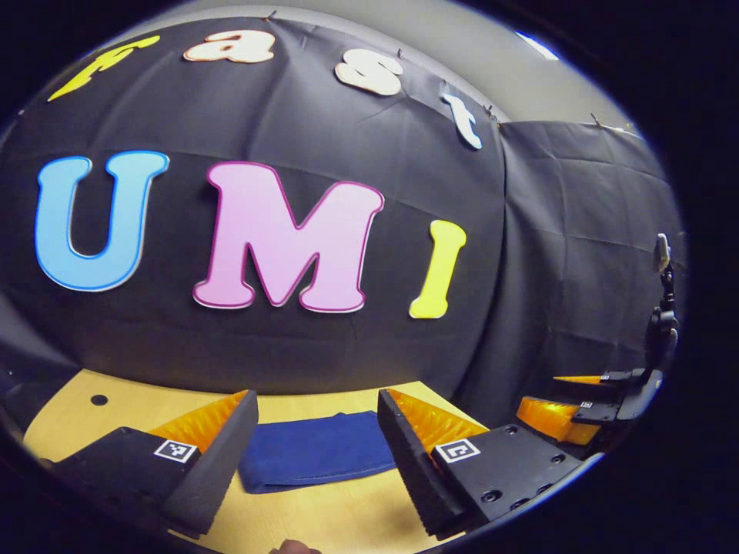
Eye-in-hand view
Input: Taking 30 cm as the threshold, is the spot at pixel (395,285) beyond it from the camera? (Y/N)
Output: Y
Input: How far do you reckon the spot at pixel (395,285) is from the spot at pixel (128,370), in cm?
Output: about 63.2 cm
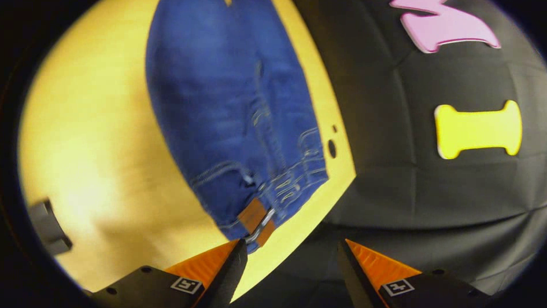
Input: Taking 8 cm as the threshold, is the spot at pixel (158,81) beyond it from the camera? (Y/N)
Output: Y
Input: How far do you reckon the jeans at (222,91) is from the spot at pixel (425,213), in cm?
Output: about 69.0 cm
